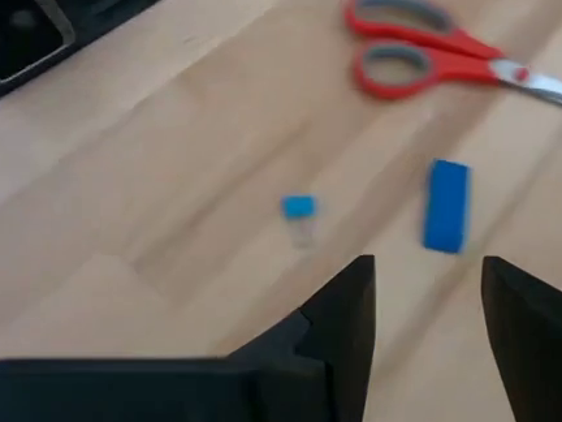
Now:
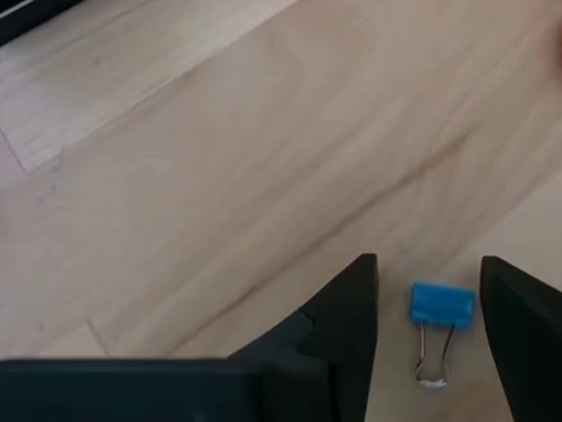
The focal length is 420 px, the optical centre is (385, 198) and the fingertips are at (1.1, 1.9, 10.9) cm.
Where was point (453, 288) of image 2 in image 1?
[303, 196]
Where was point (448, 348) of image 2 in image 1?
[307, 230]
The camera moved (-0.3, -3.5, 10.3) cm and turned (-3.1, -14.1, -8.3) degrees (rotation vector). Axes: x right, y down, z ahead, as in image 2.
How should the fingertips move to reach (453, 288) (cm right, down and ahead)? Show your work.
Same point in image 1: (303, 196)
Lens distortion: small
Corrected for the turn = (303, 196) rotated by (3.1, 14.1, 8.3) degrees = (410, 169)
Parallax in y = 169 - 288 = -119 px
Pixels from centre = 169 - 198 = -29 px
Depth = (focal length * move down - pixels from centre * move ahead) / parallax = (420 * (-3.5) - (-29) * 10.3) / (-119) = (-1470 - (-298.7)) / (-119) = -1171.3 / (-119) = 9.8 cm
Right of the camera = (x - centre x) * depth / focal length = (453 - 385) * 9.8 / 420 = 1.6 cm
Down from the camera = (y - centre y) * depth / focal length = (288 - 198) * 9.8 / 420 = 2.1 cm
From the fingertips = (right, down, depth) - fingertips = (1.6, 2.1, 9.8) - (1.1, 1.9, 10.9) = (0.5, 0.2, -1.1) cm
If I closed now, would that point be between the fingertips? yes
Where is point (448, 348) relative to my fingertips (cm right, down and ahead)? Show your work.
Same point in image 1: (307, 230)
Lens distortion: small
Corrected for the turn = (307, 230) rotated by (3.1, 14.1, 8.3) degrees = (409, 203)
Parallax in y = 203 - 348 = -145 px
Pixels from centre = 203 - 198 = 5 px
Depth = (focal length * move down - pixels from centre * move ahead) / parallax = (420 * (-3.5) - 5 * 10.3) / (-145) = (-1470 - 51.5) / (-145) = -1521.5 / (-145) = 10.5 cm
Right of the camera = (x - centre x) * depth / focal length = (448 - 385) * 10.5 / 420 = 1.6 cm
Down from the camera = (y - centre y) * depth / focal length = (348 - 198) * 10.5 / 420 = 3.8 cm
From the fingertips = (right, down, depth) - fingertips = (1.6, 3.8, 10.5) - (1.1, 1.9, 10.9) = (0.5, 1.9, -0.4) cm
If I closed now, would that point be between the fingertips? maybe
